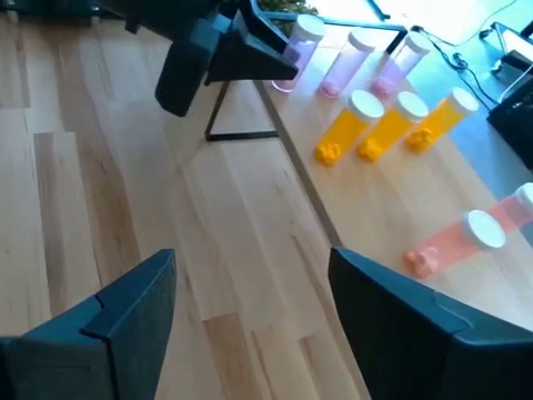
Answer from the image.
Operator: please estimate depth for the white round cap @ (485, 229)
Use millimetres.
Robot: The depth is 228 mm.
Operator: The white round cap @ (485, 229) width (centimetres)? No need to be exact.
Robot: Approximately 3 cm.
